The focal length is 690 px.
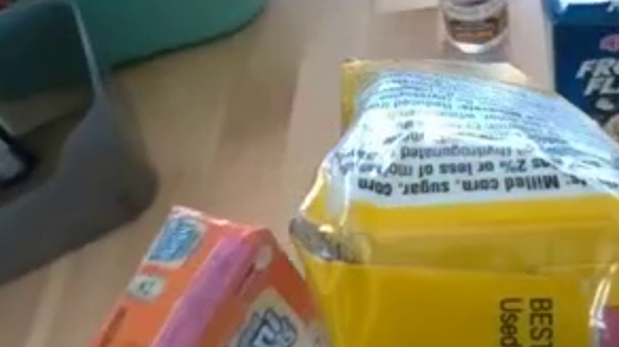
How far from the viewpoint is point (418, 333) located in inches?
2.42

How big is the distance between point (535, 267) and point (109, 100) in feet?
1.20

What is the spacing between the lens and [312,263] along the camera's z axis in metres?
0.07

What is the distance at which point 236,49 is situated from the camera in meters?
0.51

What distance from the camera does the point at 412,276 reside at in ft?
0.20

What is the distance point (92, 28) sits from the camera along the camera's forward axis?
0.49 m

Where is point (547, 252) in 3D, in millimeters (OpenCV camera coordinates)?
(22, 7, 60)

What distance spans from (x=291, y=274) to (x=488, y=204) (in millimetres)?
214

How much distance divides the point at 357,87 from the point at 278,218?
314 mm

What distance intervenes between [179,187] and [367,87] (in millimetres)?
365

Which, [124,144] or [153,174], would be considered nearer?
[124,144]

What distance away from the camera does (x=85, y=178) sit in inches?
15.82

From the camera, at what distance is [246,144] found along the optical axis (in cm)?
45.2

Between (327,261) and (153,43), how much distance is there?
0.48 meters

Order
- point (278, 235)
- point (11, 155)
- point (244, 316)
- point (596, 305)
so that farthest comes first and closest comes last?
point (11, 155), point (278, 235), point (244, 316), point (596, 305)

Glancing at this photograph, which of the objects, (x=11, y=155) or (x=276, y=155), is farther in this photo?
(x=11, y=155)

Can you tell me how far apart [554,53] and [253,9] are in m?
0.28

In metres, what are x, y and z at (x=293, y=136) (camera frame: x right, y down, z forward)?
(-0.009, -0.022, 0.444)

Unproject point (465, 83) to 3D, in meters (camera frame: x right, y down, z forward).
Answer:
(0.021, -0.012, 0.091)

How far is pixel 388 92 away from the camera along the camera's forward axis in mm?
89

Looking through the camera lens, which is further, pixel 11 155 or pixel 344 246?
pixel 11 155

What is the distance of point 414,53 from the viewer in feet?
1.50

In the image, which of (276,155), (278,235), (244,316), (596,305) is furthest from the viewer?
(276,155)
